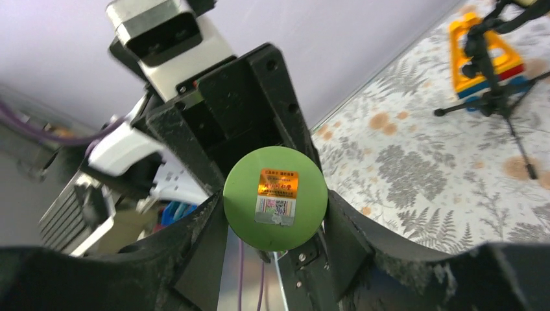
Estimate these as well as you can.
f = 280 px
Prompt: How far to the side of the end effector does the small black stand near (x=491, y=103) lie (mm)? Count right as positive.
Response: 325

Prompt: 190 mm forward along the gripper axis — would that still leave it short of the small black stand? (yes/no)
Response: Yes.

